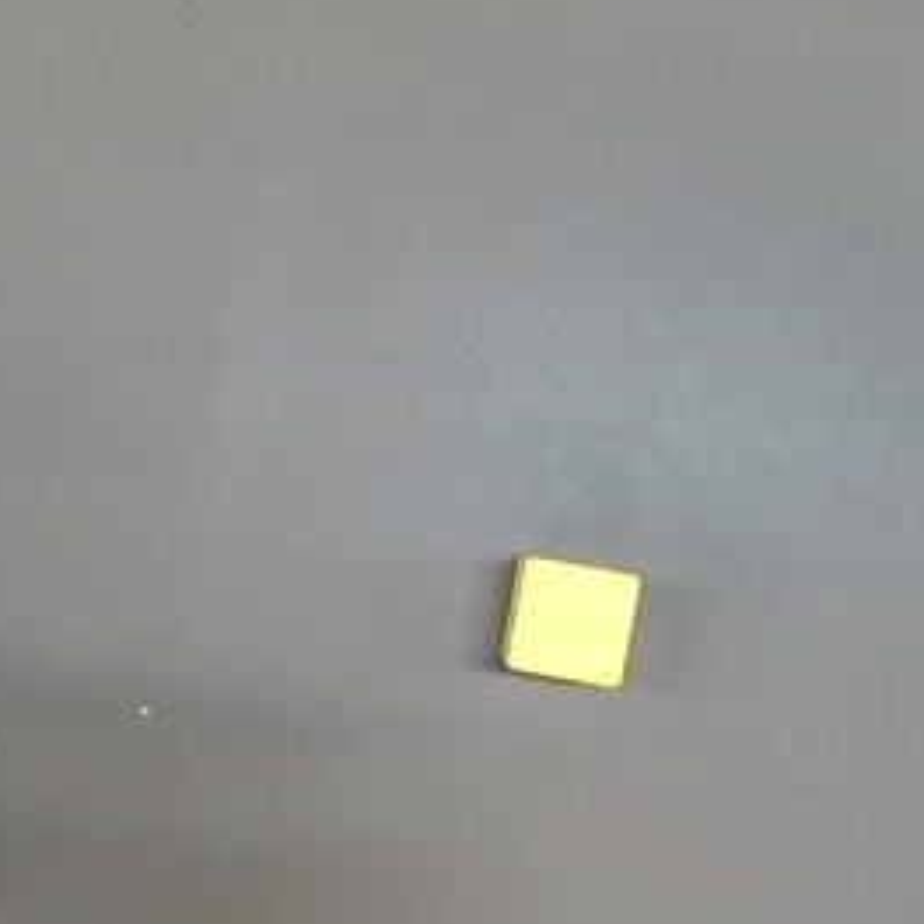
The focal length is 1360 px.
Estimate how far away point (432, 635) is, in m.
0.629
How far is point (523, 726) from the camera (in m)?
0.632
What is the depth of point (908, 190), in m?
0.610
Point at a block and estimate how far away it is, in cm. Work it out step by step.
Position in the image: (572, 621)
Endpoints: (507, 610), (631, 633)
Size in the image = sqrt((631 - 507)^2 + (633 - 610)^2) = 126 px
True size: about 5.4 cm
Depth = focal length * true size / size in the image = 1360 * 5.4 / 126 = 58.3 cm
